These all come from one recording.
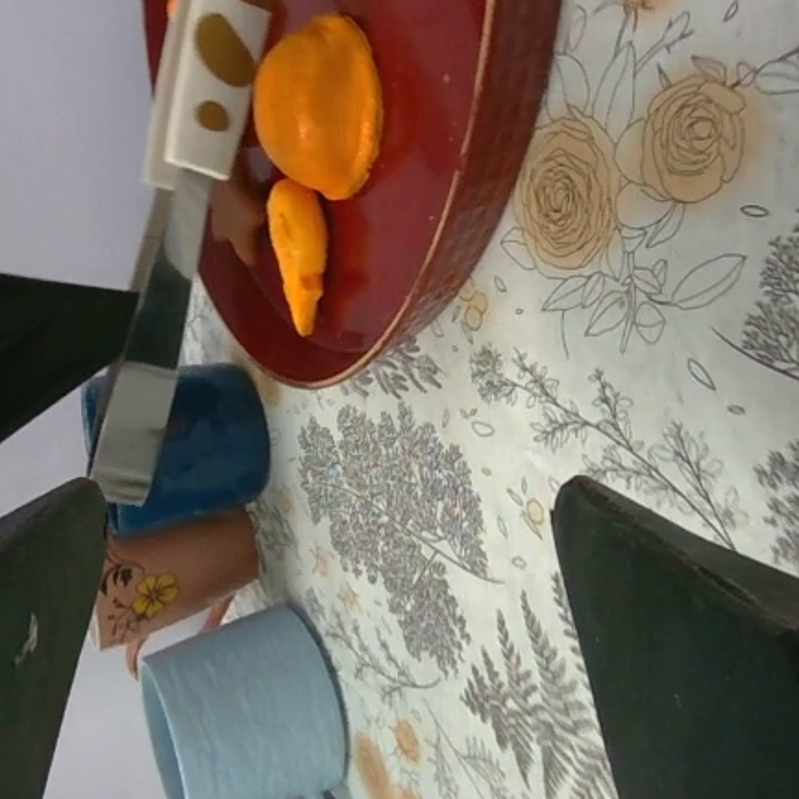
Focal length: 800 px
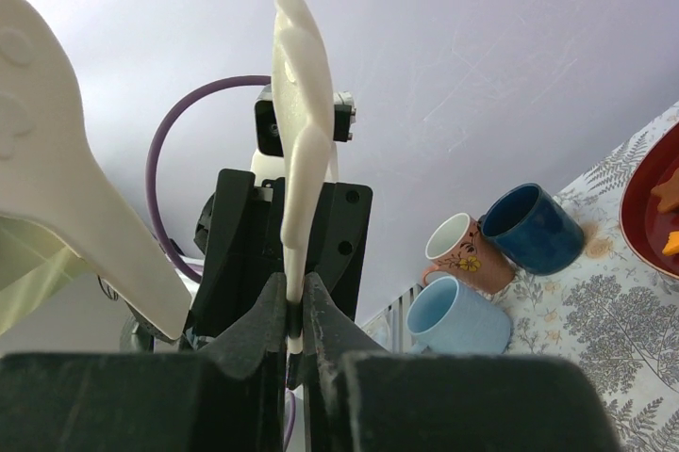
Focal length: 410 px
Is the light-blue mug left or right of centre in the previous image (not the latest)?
Left.
